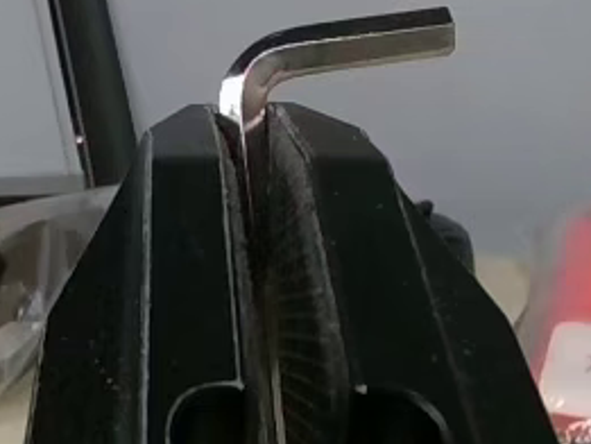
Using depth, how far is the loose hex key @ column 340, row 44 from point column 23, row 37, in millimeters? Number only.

937

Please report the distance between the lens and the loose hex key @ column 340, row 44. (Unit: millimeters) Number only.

105

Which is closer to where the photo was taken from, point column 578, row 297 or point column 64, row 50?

point column 578, row 297

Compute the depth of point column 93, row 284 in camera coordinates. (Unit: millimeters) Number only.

68

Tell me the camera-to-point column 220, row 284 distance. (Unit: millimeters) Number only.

66

